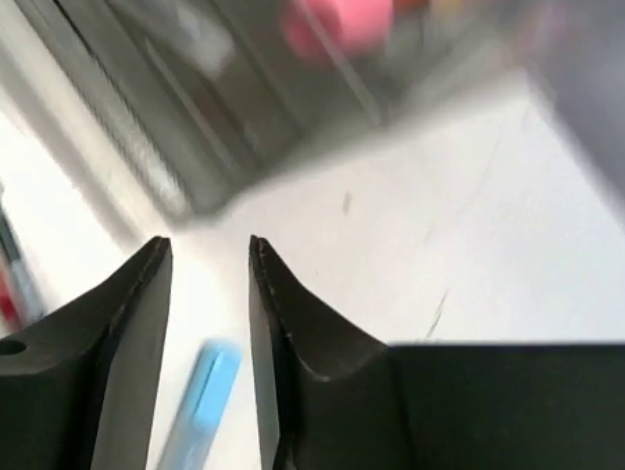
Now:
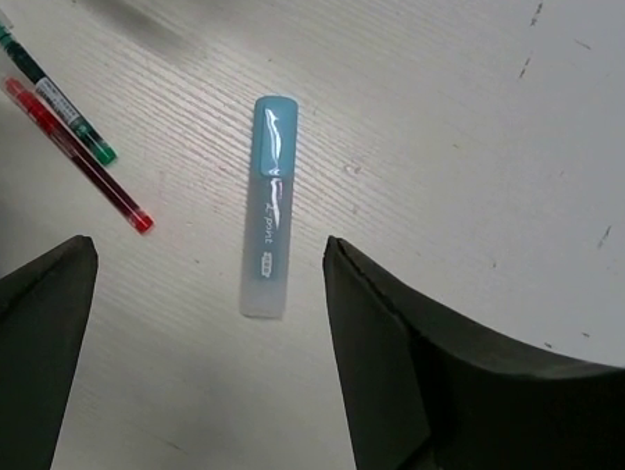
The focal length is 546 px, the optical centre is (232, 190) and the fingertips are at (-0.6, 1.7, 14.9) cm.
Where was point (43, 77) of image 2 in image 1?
[19, 259]
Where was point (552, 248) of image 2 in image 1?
out of view
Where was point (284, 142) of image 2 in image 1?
[218, 397]
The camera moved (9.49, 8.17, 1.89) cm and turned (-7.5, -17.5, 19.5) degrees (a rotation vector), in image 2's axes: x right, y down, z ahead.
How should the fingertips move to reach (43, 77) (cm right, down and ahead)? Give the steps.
Same point in image 1: (19, 259)
Lens distortion: small
Without the rotation = (19, 259) rotated by (7.5, 17.5, -19.5) degrees = (215, 221)
Shift in x = 215 - 43 = 172 px
Pixels from centre = 215 - 232 = -17 px
Depth = (focal length * move right - pixels from centre * move ahead) / shift = (546 * 9.49 - (-17) * 1.89) / 172 = (5181.54 - (-32.13)) / 172 = 5213.67 / 172 = 30.3 cm
Right of the camera = (x - centre x) * depth / focal length = (43 - 232) * 30.3 / 546 = -10.5 cm
Down from the camera = (y - centre y) * depth / focal length = (77 - 190) * 30.3 / 546 = -6.3 cm
Offset = (right, down, depth) - fingertips = (-10.5, -6.3, 30.3) - (-0.6, 1.7, 14.9) = (-9.9, -8.0, 15.4) cm
If I closed now, would that point be between the fingertips? no
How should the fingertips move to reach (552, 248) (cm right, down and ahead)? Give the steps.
Same point in image 1: out of view, so can't triangulate
Estimated depth ~ 30.0 cm
Right of the camera ~ 17.8 cm
Down from the camera ~ 3.2 cm
Offset = (right, down, depth) - fingertips = (17.8, 3.2, 30.0) - (-0.6, 1.7, 14.9) = (18.4, 1.5, 15.1) cm
If I closed now, would that point be between the fingertips? no
